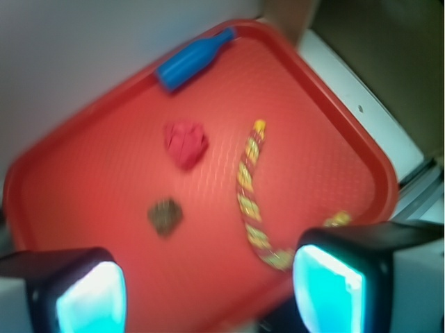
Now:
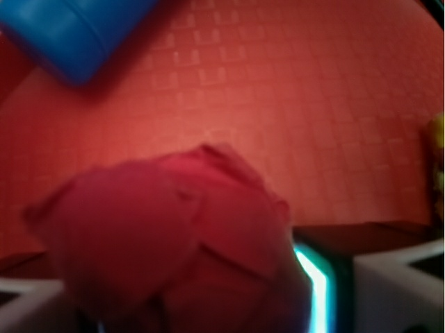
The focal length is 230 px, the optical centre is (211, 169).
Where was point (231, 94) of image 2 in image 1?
[205, 104]
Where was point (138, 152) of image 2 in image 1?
[177, 112]
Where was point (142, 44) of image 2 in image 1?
[187, 84]
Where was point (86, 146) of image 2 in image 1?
[165, 107]
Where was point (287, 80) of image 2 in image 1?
[222, 104]
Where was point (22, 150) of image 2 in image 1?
[149, 104]
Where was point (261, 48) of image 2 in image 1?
[218, 93]
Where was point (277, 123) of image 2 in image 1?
[214, 115]
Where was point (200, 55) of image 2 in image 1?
[201, 91]
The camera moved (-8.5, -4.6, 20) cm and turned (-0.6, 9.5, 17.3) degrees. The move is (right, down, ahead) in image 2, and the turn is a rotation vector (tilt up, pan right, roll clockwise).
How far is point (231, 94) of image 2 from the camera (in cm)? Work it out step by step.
Match in image 1: (205, 104)
Lens distortion: small
With the camera's turn undone = (205, 104) rotated by (0.6, -9.5, -17.3) degrees = (147, 110)
Shift in x = 147 - 231 = -84 px
Pixels from centre = 147 - 211 = -64 px
Depth = (focal length · move right - pixels from centre · move ahead) / shift = (230 · (-8.5) - (-64) · 20) / (-84) = (-1955 - (-1280)) / (-84) = -675 / (-84) = 8.0 cm
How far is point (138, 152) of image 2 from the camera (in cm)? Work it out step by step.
Match in image 1: (177, 112)
Lens distortion: small
With the camera's turn undone = (177, 112) rotated by (0.6, -9.5, -17.3) degrees = (120, 126)
Shift in y = 126 - 152 = -26 px
Pixels from centre = 126 - 169 = -43 px
Depth = (focal length · move down - pixels from centre · move ahead) / shift = (230 · (-4.6) - (-43) · 20) / (-26) = (-1058 - (-860)) / (-26) = -198 / (-26) = 7.6 cm
